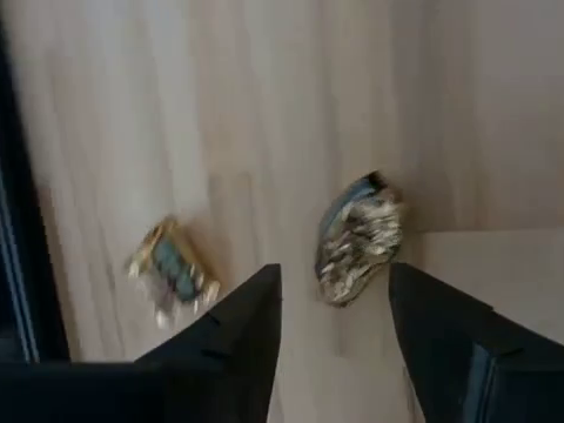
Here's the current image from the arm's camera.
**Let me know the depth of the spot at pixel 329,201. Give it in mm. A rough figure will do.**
146 mm

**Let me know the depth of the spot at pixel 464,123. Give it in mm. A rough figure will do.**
117 mm

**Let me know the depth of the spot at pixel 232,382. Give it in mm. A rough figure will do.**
58 mm

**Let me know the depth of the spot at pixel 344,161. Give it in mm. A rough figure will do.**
140 mm

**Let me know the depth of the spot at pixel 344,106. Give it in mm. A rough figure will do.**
137 mm

